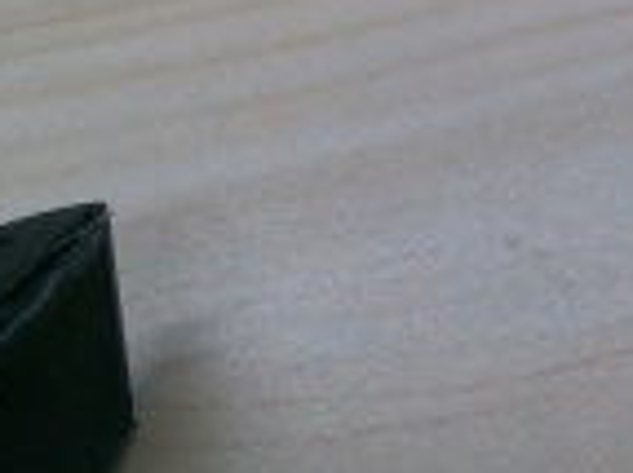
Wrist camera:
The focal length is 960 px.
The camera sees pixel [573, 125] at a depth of 11 cm.
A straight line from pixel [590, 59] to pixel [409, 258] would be 3 cm long.
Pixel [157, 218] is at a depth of 11 cm.
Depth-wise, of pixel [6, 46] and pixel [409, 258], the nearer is pixel [409, 258].
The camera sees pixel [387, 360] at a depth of 10 cm.
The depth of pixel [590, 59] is 11 cm.
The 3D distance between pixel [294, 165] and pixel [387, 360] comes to 3 cm.
